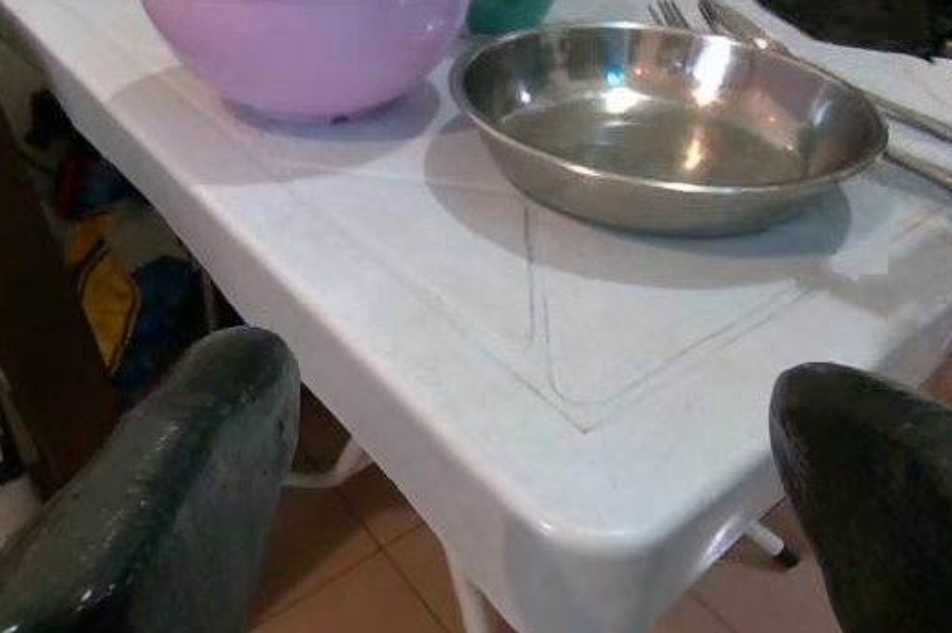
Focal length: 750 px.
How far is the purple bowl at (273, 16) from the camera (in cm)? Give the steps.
True size ≈ 12.0 cm
Opposite edges: (149, 16), (464, 16)
Apparent size = 464 − 149 = 315 px
Distance = focal length × true size / apparent size = 750 × 12.0 / 315 = 28.6 cm
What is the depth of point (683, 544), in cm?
17.2
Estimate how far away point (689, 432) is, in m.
0.19
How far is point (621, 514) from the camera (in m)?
0.17
